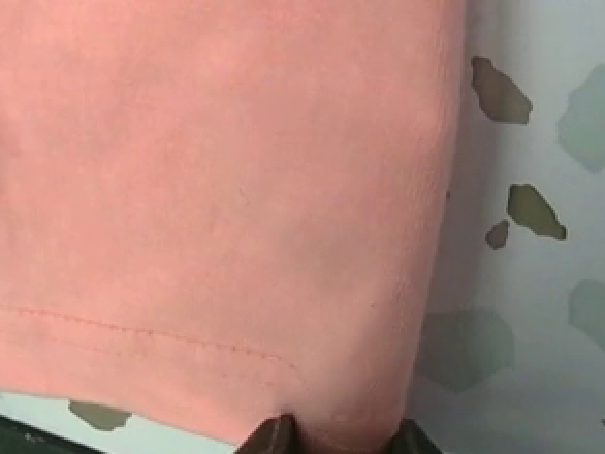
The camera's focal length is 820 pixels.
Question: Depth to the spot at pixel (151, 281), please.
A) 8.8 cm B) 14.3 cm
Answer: B)

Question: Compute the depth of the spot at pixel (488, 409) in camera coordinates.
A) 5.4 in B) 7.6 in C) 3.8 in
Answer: A)

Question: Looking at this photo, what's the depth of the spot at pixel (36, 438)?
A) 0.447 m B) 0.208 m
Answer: B)

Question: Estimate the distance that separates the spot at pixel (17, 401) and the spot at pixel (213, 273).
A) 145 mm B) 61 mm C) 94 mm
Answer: C)

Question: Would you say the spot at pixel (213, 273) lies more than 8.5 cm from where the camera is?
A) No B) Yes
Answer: B)

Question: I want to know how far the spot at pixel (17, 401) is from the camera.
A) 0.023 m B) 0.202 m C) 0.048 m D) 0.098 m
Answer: B)

